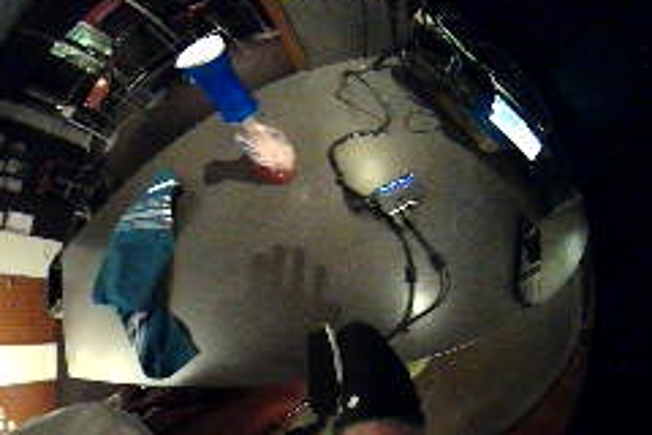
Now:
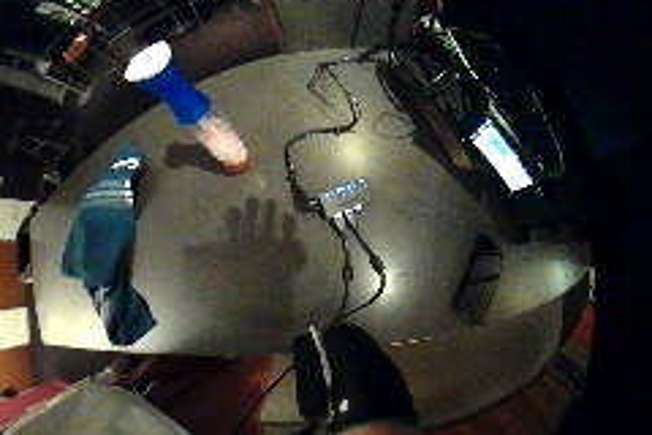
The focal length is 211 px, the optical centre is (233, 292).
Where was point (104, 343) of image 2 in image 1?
[137, 376]
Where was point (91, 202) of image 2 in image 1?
[127, 224]
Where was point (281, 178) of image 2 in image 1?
[329, 181]
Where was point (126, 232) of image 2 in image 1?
[164, 253]
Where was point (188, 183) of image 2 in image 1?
[230, 198]
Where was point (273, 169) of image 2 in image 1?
[319, 174]
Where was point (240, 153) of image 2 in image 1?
[286, 159]
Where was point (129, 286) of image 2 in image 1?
[167, 312]
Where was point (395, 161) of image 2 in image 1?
[432, 154]
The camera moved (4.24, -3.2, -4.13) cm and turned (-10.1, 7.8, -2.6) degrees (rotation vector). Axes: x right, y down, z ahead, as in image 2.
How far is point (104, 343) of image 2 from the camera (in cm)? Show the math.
Same point in image 1: (137, 376)
Lens distortion: too large to triangulate
Estimated depth: about 55.8 cm
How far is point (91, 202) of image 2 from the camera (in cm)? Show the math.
Same point in image 1: (127, 224)
Lens distortion: too large to triangulate
Estimated depth: about 45.7 cm
